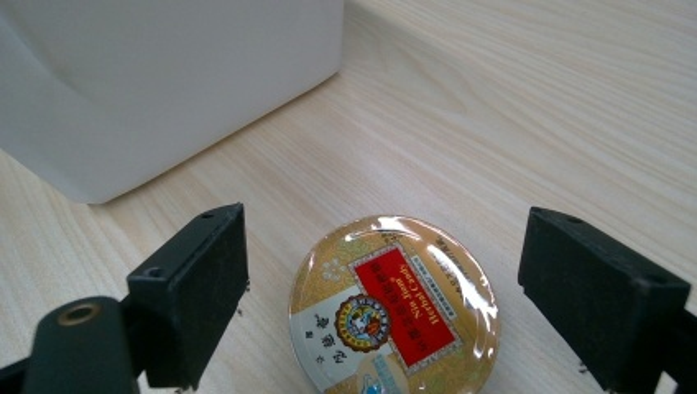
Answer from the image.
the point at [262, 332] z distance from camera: 5.3 inches
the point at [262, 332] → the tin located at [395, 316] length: 2.1 inches
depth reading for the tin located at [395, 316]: 4.5 inches
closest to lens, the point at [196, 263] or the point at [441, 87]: The point at [196, 263]
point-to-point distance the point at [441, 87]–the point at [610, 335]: 6.8 inches
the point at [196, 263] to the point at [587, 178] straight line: 7.4 inches
